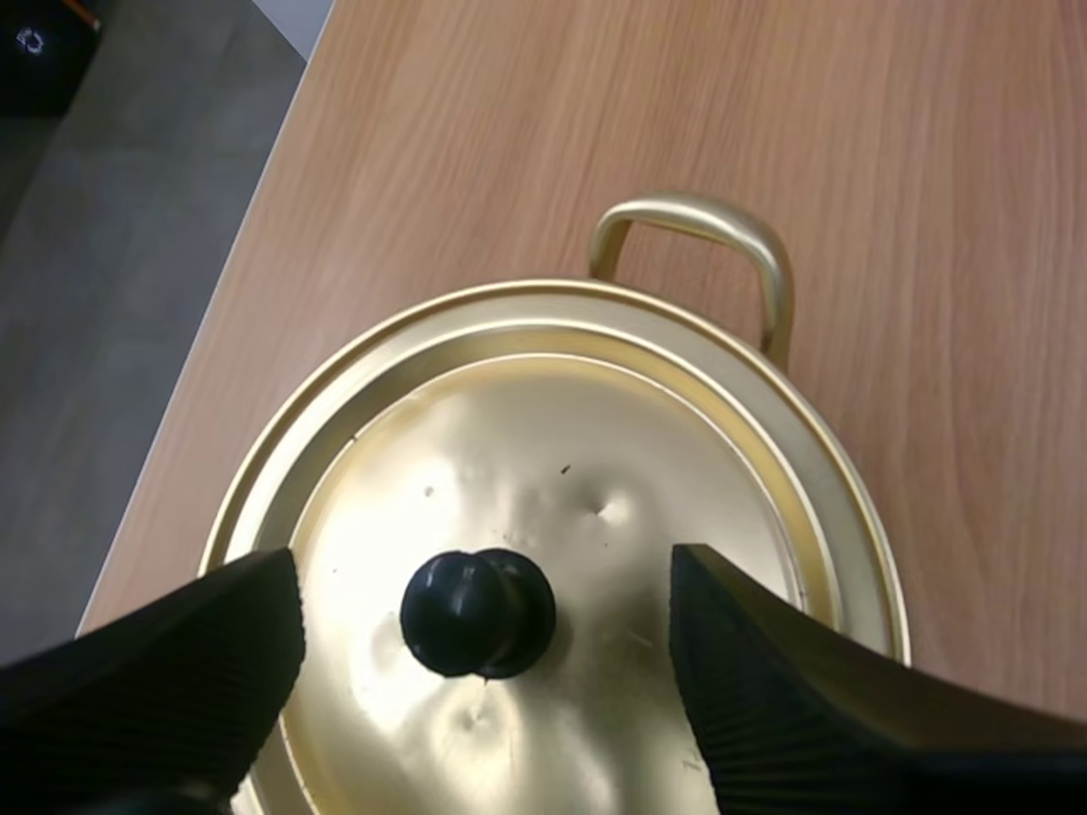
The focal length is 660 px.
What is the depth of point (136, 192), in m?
1.467
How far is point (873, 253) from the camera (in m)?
0.227
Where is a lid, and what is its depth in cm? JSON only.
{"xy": [561, 493], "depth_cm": 15.6}
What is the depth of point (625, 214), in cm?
15.7
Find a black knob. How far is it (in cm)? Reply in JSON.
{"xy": [478, 613], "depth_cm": 12.4}
